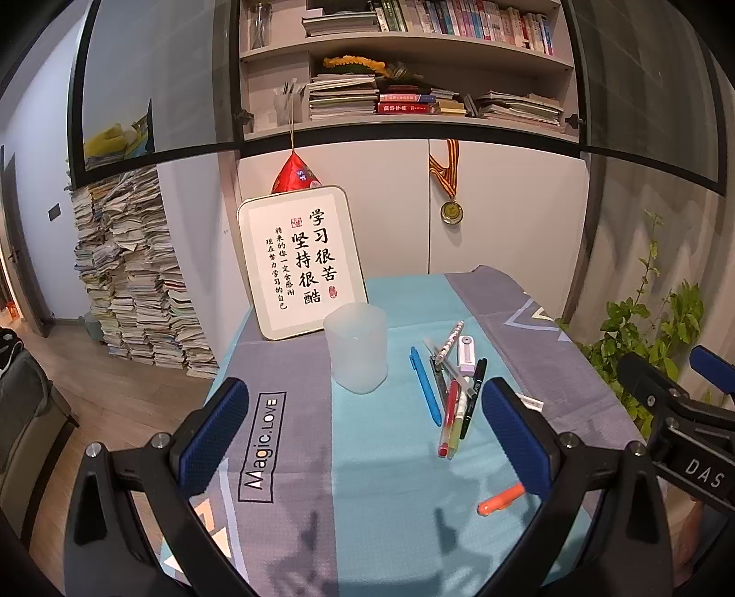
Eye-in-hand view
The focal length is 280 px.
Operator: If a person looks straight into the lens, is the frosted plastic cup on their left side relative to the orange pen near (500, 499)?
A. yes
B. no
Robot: B
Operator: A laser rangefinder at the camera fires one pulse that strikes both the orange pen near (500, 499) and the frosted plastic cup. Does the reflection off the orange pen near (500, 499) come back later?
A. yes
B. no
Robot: B
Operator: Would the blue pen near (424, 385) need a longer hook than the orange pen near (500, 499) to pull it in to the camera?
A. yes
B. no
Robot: A
